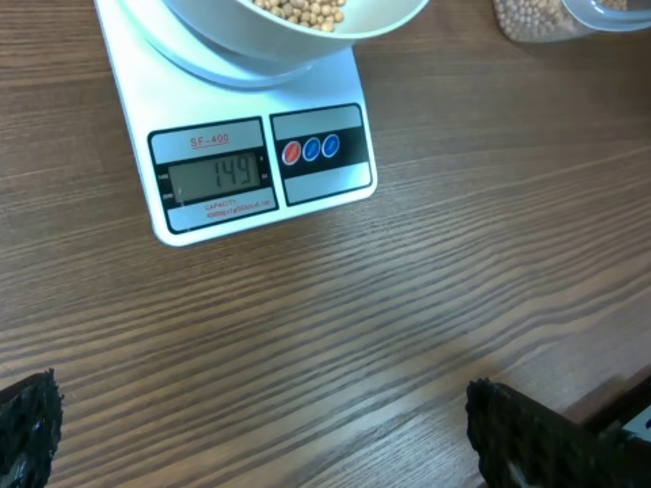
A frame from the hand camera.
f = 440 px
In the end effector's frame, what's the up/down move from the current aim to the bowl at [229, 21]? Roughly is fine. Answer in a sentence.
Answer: In the wrist camera image, the vertical offset of the bowl at [229, 21] from the gripper's pointing line is 8 centimeters up.
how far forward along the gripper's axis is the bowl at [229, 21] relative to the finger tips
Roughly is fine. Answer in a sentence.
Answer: Only counting the approach direction, the bowl at [229, 21] is forward of the fingertip plane by 14 centimeters.
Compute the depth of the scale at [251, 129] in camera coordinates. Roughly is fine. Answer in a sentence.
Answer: From the lens, the scale at [251, 129] is about 25 centimeters away.
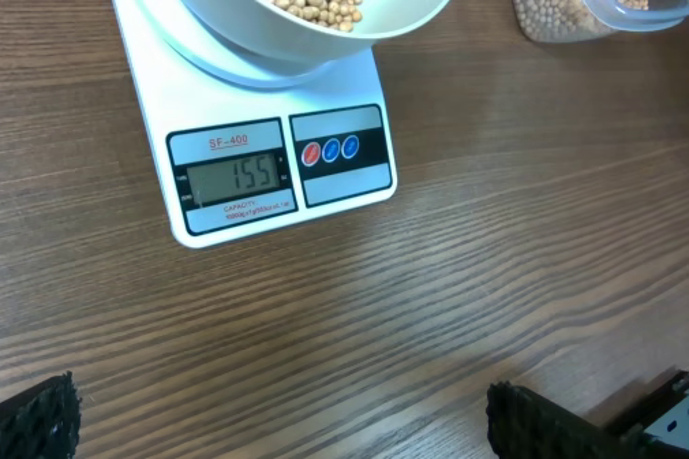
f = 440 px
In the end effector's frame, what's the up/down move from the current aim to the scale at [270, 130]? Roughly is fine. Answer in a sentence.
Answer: In the wrist camera image, the vertical offset of the scale at [270, 130] from the gripper's pointing line is 2 centimeters up.
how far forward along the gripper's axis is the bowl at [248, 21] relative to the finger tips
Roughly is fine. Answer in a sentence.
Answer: Only counting the approach direction, the bowl at [248, 21] is forward of the fingertip plane by 14 centimeters.
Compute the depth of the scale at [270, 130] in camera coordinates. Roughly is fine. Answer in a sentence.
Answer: From the lens, the scale at [270, 130] is about 25 centimeters away.
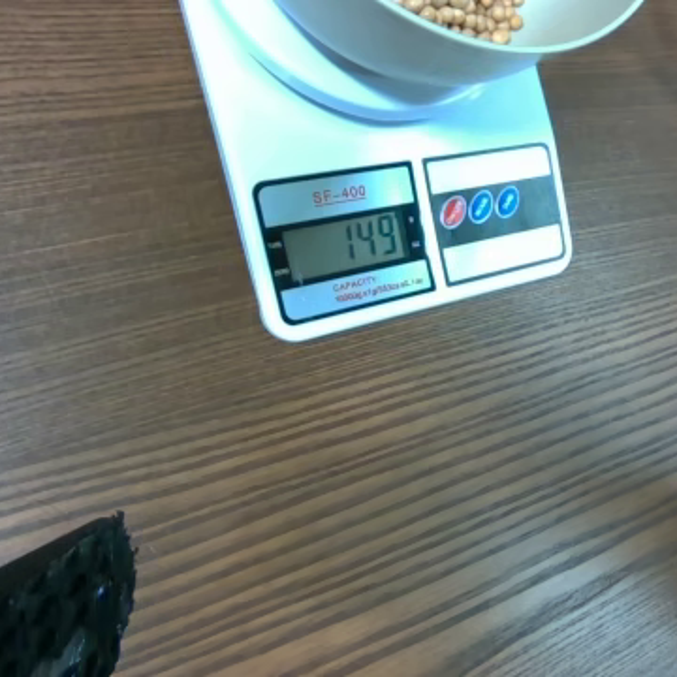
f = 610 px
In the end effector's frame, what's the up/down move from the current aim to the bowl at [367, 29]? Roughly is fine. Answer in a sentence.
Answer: In the wrist camera image, the vertical offset of the bowl at [367, 29] from the gripper's pointing line is 8 centimeters up.
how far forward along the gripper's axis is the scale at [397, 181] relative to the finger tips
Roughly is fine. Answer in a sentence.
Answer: Only counting the approach direction, the scale at [397, 181] is forward of the fingertip plane by 19 centimeters.
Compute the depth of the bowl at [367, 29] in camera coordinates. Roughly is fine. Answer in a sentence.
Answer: From the lens, the bowl at [367, 29] is about 18 centimeters away.
